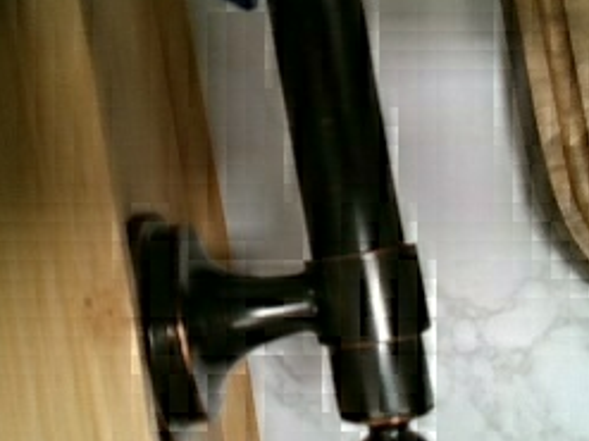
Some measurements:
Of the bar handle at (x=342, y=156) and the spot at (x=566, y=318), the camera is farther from the spot at (x=566, y=318).
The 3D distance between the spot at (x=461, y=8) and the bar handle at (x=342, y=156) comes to 11.5 cm.
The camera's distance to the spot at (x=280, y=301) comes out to 15.5 cm.
